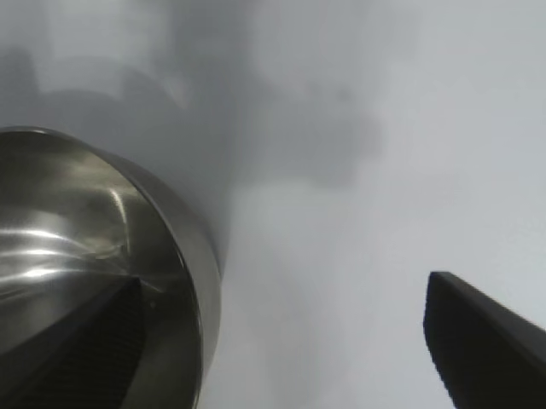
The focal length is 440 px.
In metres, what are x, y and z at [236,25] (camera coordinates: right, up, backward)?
(-0.028, 0.123, -0.320)

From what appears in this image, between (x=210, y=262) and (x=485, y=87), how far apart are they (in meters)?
0.212

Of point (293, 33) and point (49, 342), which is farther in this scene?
point (293, 33)

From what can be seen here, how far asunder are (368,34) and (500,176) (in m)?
0.127

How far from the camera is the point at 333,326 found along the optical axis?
0.999ft

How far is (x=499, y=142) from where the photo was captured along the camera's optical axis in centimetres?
28.0

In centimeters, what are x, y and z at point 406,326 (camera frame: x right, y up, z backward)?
(8.7, -8.8, -29.3)

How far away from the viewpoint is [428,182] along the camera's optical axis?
0.290 meters

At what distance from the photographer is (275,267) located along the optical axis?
1.029 feet

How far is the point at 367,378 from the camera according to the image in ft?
0.982

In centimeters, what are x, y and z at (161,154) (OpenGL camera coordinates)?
(-8.7, 3.1, -33.3)

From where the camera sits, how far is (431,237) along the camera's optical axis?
0.290 metres

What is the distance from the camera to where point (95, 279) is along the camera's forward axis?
32.6 cm

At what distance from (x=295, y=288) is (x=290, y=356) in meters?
0.049

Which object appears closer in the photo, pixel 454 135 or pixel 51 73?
pixel 454 135

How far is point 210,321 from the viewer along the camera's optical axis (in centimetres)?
24.9

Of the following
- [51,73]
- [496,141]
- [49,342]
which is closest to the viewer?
[49,342]

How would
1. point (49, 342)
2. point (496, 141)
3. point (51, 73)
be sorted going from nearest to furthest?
point (49, 342) → point (496, 141) → point (51, 73)

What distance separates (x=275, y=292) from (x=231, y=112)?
0.135m

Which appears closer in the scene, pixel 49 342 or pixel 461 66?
pixel 49 342

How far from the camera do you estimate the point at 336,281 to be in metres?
0.304

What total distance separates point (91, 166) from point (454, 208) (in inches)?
9.71

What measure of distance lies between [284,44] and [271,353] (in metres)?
0.221
